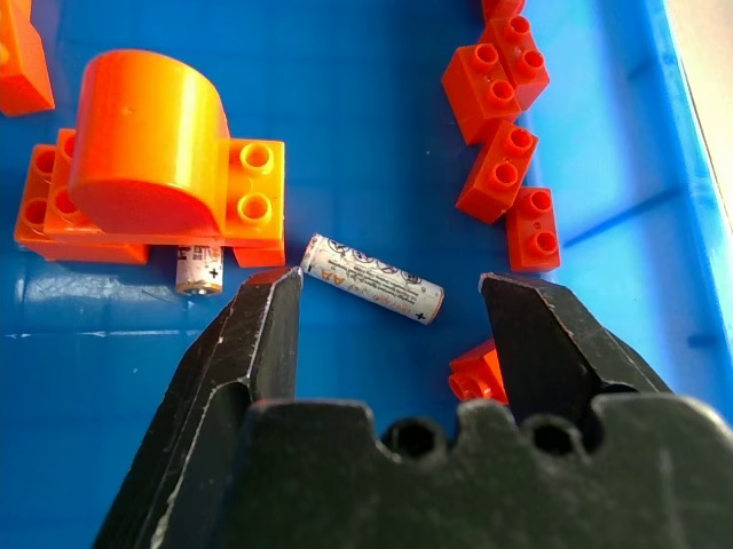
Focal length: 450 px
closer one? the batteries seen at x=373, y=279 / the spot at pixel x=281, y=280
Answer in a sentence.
Of the spot at pixel x=281, y=280 and the batteries seen at x=373, y=279, the one nearer the lens is the spot at pixel x=281, y=280.
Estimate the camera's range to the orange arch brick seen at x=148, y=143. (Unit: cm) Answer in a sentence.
In camera coordinates, the orange arch brick seen at x=148, y=143 has a depth of 9.6 centimetres.
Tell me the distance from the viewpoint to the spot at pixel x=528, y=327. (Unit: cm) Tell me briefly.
The depth of the spot at pixel x=528, y=327 is 9.1 centimetres.
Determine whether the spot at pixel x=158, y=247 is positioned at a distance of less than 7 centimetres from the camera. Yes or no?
No.
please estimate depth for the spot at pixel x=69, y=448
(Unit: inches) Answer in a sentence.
Looking through the camera, the spot at pixel x=69, y=448 is about 5.0 inches away.
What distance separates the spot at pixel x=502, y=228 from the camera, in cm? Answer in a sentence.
Along the camera's viewing axis, the spot at pixel x=502, y=228 is 17.4 centimetres out.
